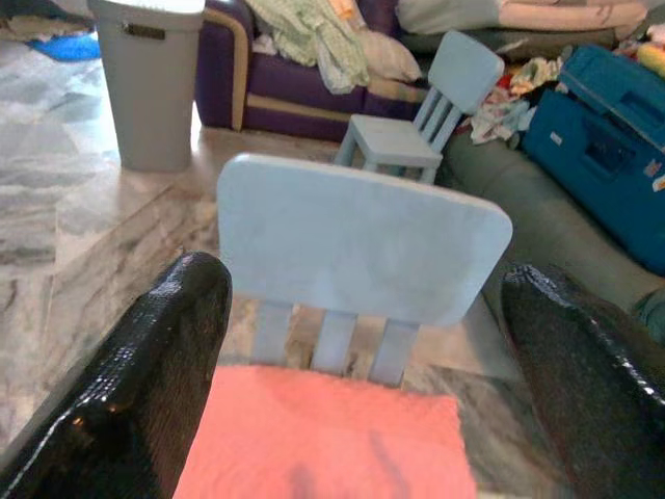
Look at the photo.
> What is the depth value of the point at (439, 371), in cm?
Roughly 107.9 cm.
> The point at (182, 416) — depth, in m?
Roughly 0.074 m.
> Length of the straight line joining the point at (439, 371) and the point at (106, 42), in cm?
Roughly 127.4 cm.
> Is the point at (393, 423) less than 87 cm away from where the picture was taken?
Yes.
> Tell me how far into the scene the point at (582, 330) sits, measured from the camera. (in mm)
Roughly 72 mm.
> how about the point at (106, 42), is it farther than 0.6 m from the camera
Yes.
